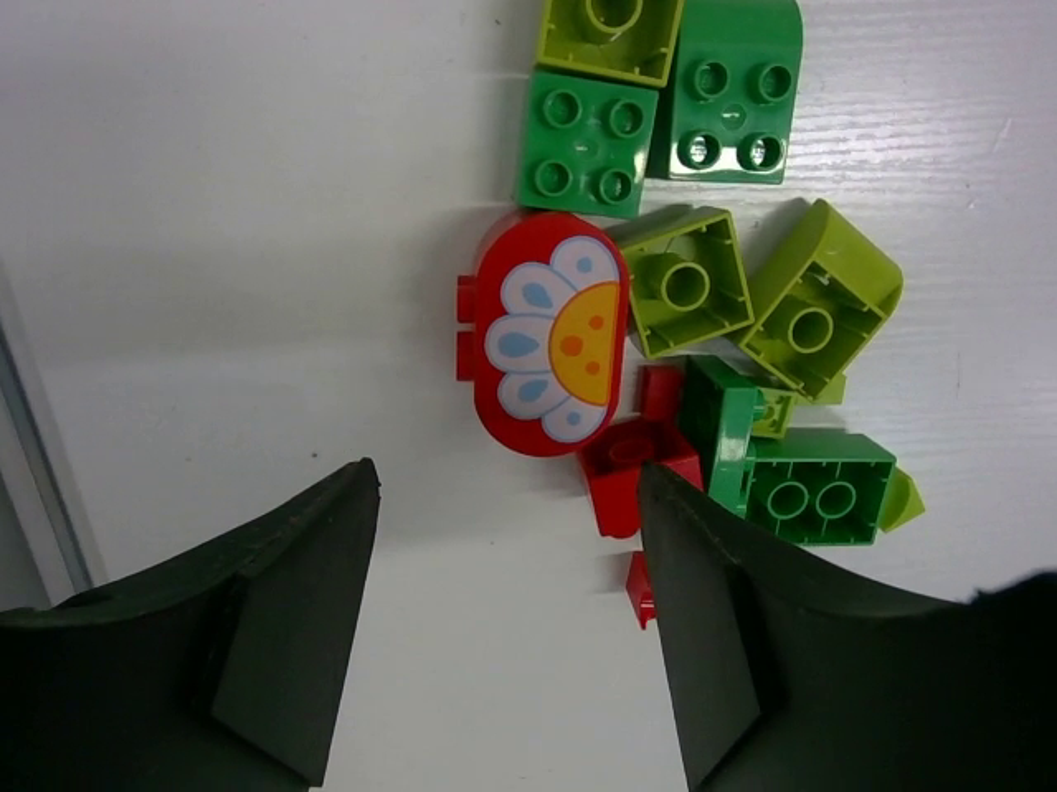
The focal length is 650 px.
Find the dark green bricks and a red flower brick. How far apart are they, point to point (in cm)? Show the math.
Dark green bricks: pixel (583, 141), depth: about 15.9 cm
Red flower brick: pixel (554, 355), depth: about 16.5 cm
Offset across the image: about 5.3 cm
Depth offset = 16.5 - 15.9 = 0.6 cm
Total distance = sqrt(offset across the image^2 + depth offset^2) = sqrt(5.3^2 + 0.6^2) = 5.3 cm
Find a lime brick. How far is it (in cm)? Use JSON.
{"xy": [686, 281], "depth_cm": 17.7}
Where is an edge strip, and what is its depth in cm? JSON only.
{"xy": [25, 462], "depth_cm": 19.3}
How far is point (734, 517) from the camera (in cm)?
10.7
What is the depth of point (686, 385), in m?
0.200
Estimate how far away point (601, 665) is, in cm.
24.2
